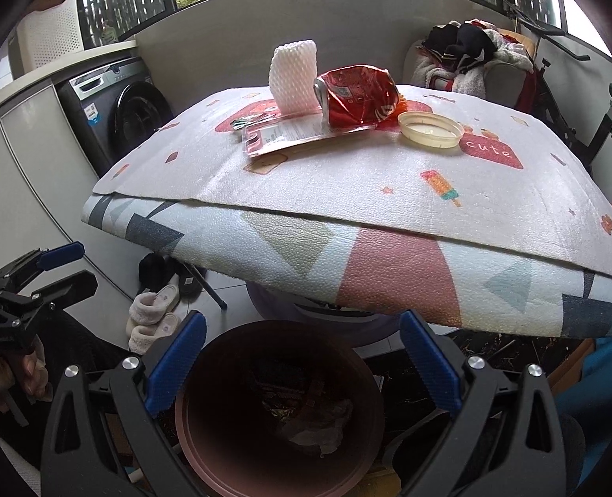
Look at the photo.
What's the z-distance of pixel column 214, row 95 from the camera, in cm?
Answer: 62.0 cm.
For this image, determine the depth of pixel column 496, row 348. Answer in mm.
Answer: 484 mm.
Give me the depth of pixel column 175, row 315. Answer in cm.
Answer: 70.6 cm.
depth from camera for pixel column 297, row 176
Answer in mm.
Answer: 233 mm.
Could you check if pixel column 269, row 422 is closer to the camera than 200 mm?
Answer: No.
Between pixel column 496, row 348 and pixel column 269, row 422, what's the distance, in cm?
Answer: 62.0 cm.
